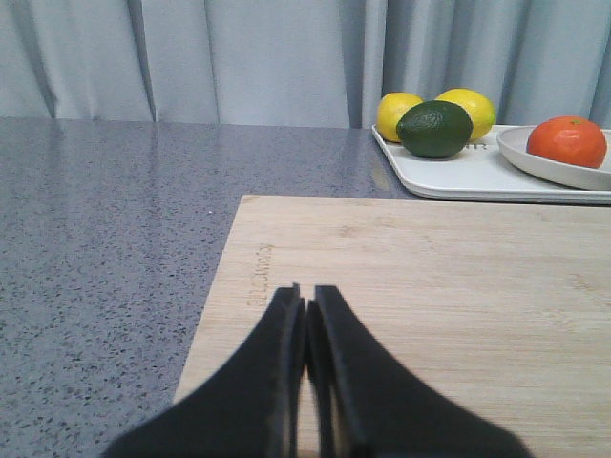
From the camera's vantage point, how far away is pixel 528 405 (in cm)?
19.0

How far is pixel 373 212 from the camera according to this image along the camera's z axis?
1.188 ft

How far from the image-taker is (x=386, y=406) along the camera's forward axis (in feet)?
0.219

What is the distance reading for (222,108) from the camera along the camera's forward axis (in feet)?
2.237

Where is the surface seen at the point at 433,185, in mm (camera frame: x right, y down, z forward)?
(128, -22, 469)

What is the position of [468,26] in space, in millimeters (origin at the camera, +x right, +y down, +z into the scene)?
(236, -265, 687)

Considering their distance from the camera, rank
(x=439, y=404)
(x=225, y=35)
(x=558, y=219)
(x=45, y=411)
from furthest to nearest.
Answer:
(x=225, y=35), (x=558, y=219), (x=45, y=411), (x=439, y=404)

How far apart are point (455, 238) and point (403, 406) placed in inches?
10.85

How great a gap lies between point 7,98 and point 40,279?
0.493m

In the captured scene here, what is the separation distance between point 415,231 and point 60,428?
0.240 m

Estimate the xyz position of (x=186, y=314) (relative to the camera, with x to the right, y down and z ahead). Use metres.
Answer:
(-0.066, 0.059, 0.261)

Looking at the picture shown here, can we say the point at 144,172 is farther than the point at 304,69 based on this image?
No

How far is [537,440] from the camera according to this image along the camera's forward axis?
175mm

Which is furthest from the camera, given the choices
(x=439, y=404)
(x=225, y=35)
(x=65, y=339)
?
(x=225, y=35)

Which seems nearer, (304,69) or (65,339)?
(65,339)

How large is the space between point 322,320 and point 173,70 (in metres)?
0.616

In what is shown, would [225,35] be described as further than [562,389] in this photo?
Yes

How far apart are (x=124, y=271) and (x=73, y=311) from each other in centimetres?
4.6

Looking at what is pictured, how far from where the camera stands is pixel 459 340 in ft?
0.740

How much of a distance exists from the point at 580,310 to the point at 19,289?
0.317 m

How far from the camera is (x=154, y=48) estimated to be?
0.632m

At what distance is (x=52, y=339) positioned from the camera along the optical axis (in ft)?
0.783

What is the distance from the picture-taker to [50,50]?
2.097 feet
